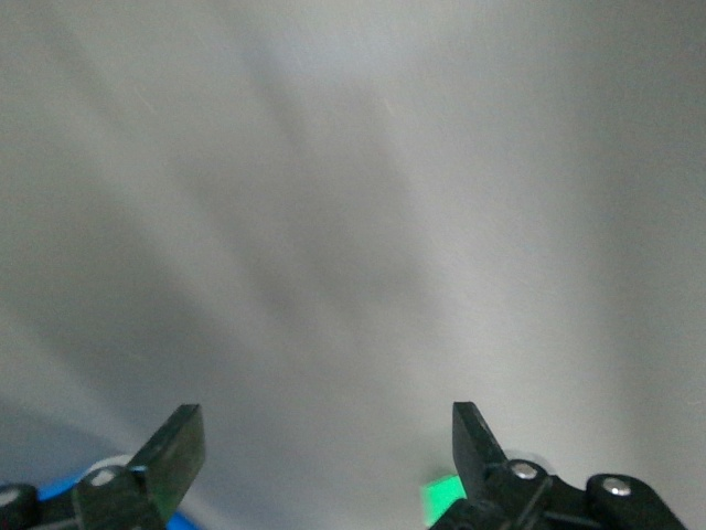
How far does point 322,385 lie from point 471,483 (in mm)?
222

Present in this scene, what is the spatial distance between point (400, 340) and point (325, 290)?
2.72 inches

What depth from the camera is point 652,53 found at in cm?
22.6

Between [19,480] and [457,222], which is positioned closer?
[457,222]

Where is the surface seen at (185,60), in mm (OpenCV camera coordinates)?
(-90, -111, 225)

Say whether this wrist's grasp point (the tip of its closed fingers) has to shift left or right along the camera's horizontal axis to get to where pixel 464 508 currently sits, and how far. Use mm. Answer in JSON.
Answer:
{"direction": "right", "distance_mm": 32}

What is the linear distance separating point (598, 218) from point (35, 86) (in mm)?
337

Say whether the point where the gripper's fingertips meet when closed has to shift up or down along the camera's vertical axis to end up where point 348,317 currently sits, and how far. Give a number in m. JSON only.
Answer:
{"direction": "up", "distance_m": 0.028}

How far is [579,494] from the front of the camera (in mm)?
103

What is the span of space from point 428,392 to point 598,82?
0.790 ft

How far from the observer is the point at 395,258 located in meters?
0.283

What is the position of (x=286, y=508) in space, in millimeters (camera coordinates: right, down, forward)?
(-68, 232, 412)

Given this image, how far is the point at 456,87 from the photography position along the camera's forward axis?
9.17 inches

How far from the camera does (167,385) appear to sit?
335 millimetres

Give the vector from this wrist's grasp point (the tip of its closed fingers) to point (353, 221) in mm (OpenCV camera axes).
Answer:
(9, -93, 106)

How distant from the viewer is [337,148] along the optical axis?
0.248 meters

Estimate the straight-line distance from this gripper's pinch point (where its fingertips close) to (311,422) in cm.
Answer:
20.5

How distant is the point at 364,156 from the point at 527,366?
0.206 metres

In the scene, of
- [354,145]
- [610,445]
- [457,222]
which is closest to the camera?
[354,145]

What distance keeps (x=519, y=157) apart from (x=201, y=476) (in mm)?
375

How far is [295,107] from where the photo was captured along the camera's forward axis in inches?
9.34

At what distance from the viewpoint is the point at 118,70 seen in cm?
22.7

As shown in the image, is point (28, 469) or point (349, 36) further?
point (28, 469)

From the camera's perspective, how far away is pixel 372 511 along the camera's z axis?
1.366 feet

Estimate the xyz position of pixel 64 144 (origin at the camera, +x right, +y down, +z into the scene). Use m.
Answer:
(-0.169, -0.073, 0.245)

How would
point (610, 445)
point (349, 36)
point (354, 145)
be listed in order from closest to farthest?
point (349, 36) → point (354, 145) → point (610, 445)

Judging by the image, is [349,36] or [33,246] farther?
[33,246]
